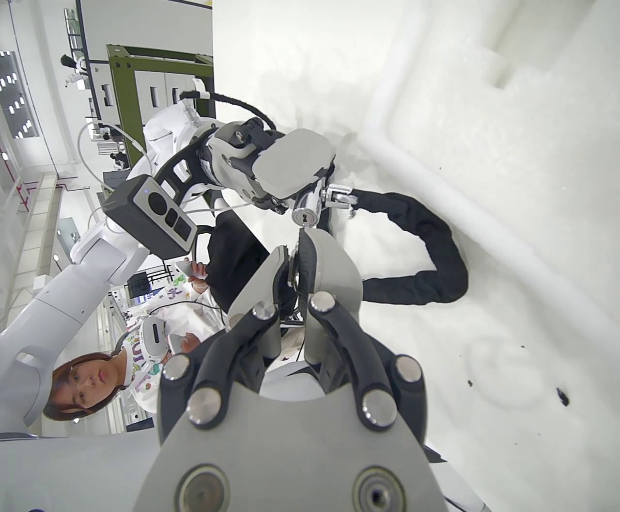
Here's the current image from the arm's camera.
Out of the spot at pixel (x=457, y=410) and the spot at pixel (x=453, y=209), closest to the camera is the spot at pixel (x=453, y=209).
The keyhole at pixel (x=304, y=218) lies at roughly 161 millimetres from the camera.
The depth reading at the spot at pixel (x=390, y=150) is 175 millimetres.
